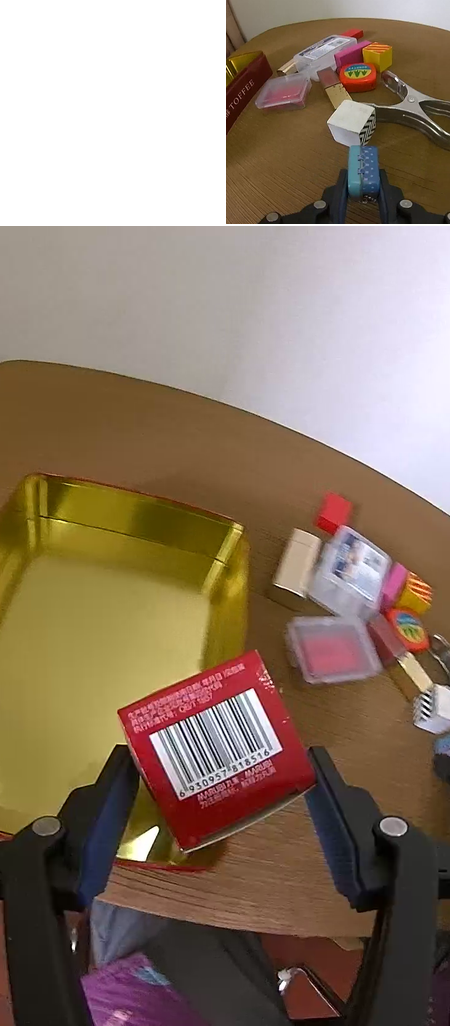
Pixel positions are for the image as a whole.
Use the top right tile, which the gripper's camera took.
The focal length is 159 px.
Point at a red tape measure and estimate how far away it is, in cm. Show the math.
Pixel: (358, 76)
Edge pixels: (339, 79), (376, 76)
Size in pixels = √((376 - 339)² + (79 - 76)²) = 37 px
True size ≈ 4.3 cm
Depth = focal length · true size / size in pixels = 159 · 4.3 / 37 = 18.5 cm
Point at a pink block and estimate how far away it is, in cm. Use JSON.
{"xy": [352, 56], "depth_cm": 20.2}
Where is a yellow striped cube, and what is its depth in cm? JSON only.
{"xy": [377, 55], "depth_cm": 18.7}
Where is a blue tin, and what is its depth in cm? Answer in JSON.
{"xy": [363, 171], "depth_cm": 9.5}
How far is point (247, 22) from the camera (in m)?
0.530
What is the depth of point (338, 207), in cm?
7.4
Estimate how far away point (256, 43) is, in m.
0.445
